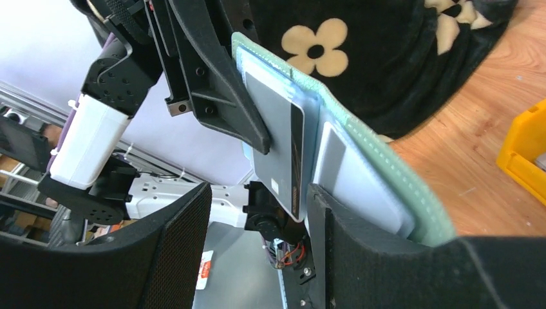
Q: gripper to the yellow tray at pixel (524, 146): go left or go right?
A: Right
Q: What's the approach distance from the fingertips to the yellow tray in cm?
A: 11.7 cm
